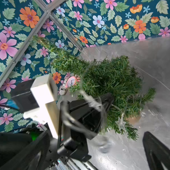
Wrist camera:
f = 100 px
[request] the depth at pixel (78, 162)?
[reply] 0.512 metres.
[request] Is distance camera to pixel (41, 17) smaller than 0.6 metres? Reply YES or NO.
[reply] NO.
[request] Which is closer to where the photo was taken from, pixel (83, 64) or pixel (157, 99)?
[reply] Pixel (83, 64) is closest.
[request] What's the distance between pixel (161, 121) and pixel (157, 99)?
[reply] 0.088 metres or so.
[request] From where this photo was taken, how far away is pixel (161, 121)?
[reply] That's 0.360 metres.
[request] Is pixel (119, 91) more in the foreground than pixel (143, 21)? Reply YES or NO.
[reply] YES.
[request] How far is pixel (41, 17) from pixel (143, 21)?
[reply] I'd say 0.698 metres.
